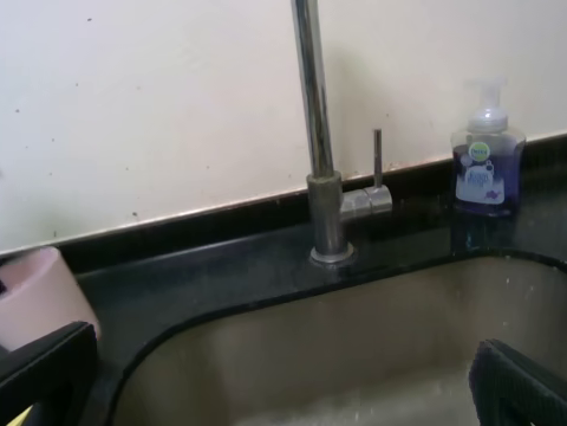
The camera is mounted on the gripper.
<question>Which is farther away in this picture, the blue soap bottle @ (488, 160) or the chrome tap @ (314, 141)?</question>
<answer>blue soap bottle</answer>
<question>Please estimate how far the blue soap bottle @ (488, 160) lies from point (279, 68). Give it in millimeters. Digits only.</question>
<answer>285</answer>
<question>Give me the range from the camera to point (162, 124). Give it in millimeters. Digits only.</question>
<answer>463</answer>
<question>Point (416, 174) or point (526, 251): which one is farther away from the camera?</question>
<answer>point (416, 174)</answer>
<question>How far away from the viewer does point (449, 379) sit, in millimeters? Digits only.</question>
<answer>450</answer>
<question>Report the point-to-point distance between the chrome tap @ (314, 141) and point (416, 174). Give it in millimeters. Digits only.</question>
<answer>215</answer>
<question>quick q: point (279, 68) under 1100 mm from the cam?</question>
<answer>Yes</answer>
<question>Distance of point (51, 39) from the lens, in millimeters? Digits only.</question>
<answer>409</answer>
